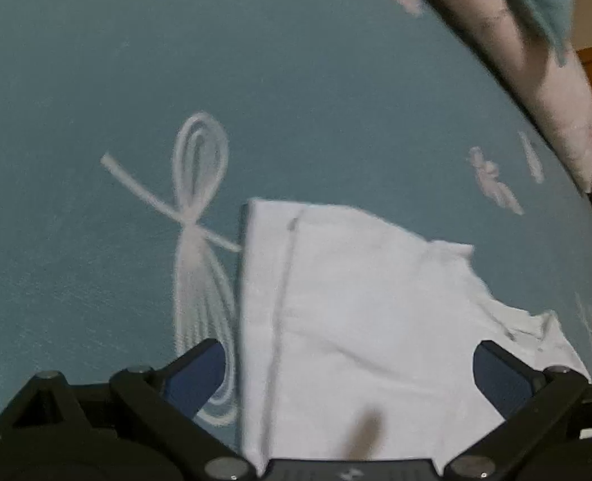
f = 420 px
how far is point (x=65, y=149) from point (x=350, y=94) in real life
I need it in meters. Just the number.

0.221

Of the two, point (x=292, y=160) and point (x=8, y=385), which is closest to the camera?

point (x=8, y=385)

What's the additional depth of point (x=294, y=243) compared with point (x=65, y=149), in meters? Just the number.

0.055

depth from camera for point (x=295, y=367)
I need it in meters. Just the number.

0.169

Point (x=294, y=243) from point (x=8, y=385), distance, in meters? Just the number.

0.138

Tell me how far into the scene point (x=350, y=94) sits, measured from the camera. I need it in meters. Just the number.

0.305

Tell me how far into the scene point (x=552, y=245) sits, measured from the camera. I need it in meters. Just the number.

0.531

